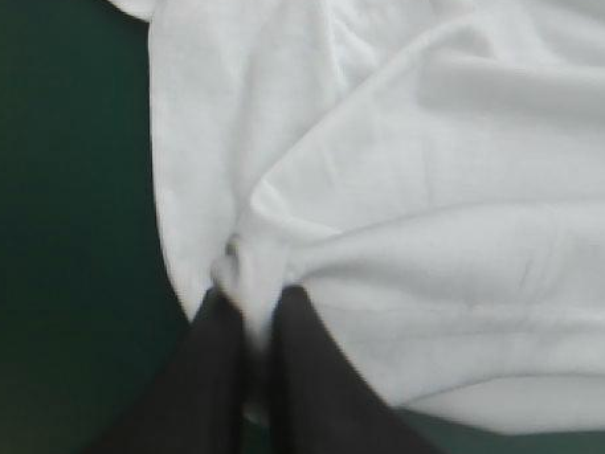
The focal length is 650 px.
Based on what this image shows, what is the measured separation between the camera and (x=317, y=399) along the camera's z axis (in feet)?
0.27

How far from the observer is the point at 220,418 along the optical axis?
79mm

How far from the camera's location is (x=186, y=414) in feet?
0.26

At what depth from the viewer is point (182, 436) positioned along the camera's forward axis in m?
0.07

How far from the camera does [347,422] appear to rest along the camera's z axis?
78 mm

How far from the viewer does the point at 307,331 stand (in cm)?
10.0

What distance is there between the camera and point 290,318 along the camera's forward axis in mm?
103
